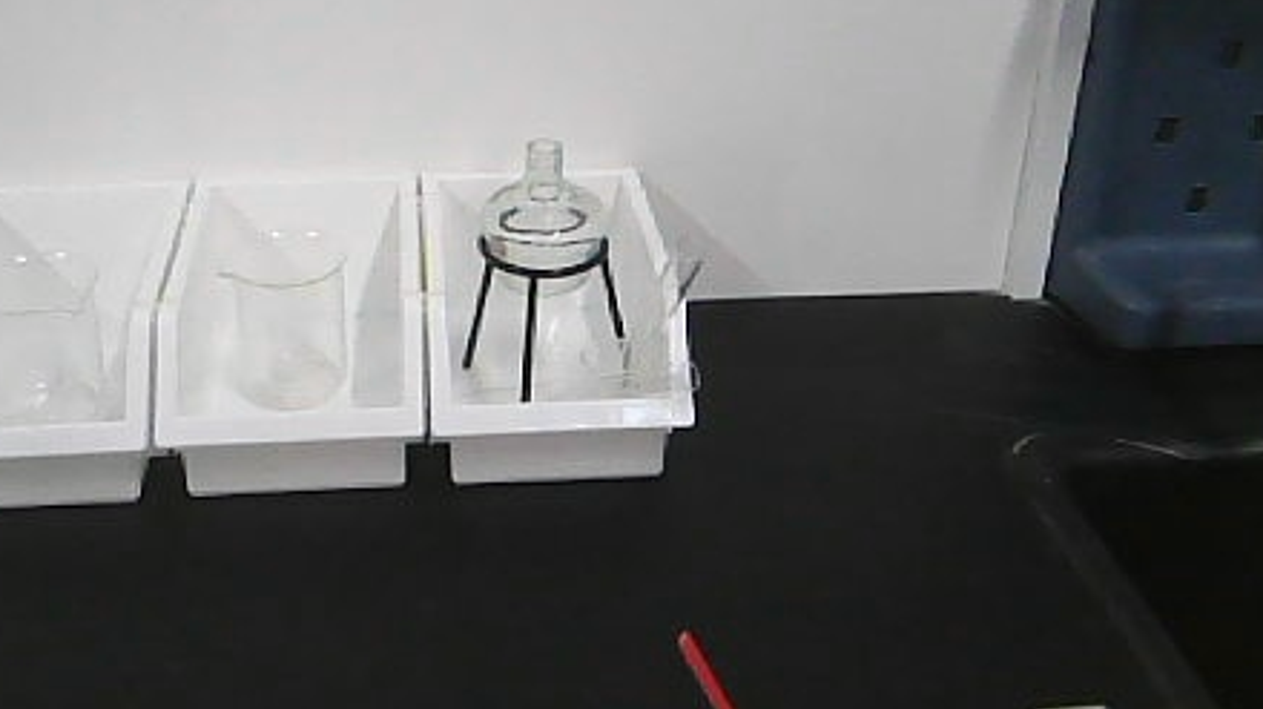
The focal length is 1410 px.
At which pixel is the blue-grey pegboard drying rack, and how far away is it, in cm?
(1175, 231), 104.6 cm
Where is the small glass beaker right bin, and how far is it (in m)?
(658, 322), 0.838 m
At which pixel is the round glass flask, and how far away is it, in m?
(529, 222), 0.888 m
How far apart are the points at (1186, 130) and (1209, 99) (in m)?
0.027
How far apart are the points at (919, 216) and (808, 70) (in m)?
0.152
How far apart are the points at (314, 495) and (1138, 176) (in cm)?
63.3
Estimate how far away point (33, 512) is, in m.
0.842
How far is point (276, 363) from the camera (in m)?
0.956
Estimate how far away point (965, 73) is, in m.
1.005
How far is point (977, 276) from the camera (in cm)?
107.5
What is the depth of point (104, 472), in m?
0.831
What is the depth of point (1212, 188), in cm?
103.2
